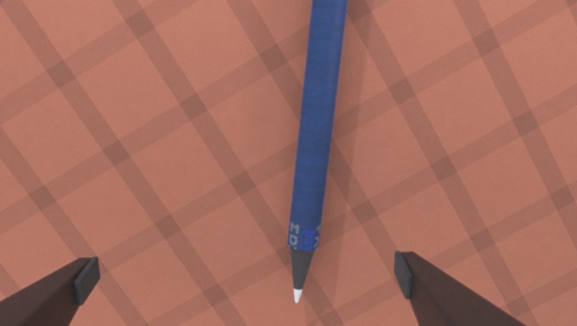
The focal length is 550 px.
**Give me the range from the camera to the pen at (315,133).
[A] 7.2 cm [B] 14.6 cm**
[B] 14.6 cm

**What distance separates the point at (49,160) from the camera?
[A] 32.5 cm [B] 15.6 cm [C] 140.7 cm [D] 67.6 cm**
[B] 15.6 cm

**What distance separates the pen at (315,133) from the point at (536,118)?
[A] 6.3 cm [B] 9.1 cm [C] 13.0 cm**
[A] 6.3 cm

**Does the point at (107,44) lie beyond 10 cm of the camera?
[A] No [B] Yes**
[B] Yes

**Tell me the distance from the viewpoint to the point at (145,194).
[A] 15.9 cm [B] 9.9 cm [C] 25.6 cm**
[A] 15.9 cm

